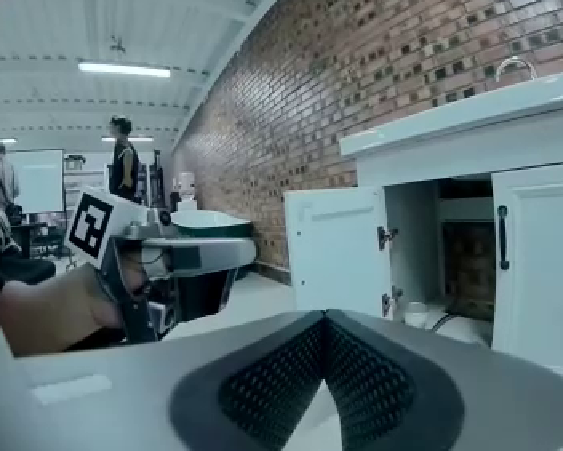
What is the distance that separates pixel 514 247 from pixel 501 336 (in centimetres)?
19.3

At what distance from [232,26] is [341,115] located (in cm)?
221.8

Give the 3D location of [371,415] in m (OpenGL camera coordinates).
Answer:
(0.030, -0.071, -0.074)

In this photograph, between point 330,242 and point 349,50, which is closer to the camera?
point 330,242

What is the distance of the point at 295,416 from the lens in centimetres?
9.4

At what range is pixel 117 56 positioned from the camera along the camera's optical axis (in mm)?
2569

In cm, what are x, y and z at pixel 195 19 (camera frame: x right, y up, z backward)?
(-107.0, 225.1, -214.9)

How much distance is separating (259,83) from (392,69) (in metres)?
1.380

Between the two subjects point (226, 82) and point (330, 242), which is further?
point (226, 82)

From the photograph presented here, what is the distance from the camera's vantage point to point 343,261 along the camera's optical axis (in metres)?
0.503

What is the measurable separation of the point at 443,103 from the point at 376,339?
1.020 m

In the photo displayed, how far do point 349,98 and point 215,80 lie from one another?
8.522 feet

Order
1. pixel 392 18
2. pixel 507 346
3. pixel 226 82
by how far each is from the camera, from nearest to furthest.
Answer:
pixel 507 346 → pixel 392 18 → pixel 226 82

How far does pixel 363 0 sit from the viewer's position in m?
0.916

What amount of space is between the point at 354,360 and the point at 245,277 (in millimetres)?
2159

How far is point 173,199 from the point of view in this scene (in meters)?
4.038

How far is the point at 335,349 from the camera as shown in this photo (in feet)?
0.333

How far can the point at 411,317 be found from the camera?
551 millimetres

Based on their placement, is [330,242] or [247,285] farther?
[247,285]

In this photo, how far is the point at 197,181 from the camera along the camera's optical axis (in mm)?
4139

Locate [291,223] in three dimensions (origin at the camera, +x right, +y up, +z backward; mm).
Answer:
(19, 4, -446)

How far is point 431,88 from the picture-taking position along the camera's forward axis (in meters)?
0.761

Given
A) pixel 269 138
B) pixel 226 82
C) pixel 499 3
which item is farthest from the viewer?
pixel 226 82
